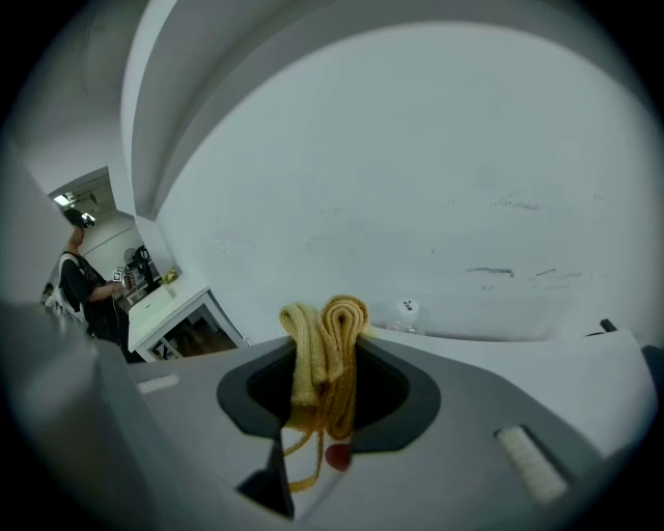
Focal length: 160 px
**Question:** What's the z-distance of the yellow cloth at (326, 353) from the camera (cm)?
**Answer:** Approximately 8.7 centimeters.

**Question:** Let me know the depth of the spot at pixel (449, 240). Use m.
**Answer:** Approximately 0.183 meters.

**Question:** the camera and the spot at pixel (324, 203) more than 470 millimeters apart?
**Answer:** No.

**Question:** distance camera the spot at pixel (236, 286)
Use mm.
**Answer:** Approximately 575 millimeters.

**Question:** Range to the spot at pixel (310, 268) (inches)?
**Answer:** Approximately 12.7 inches.

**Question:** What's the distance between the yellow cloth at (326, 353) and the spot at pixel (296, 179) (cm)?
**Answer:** Approximately 25.6 centimeters.

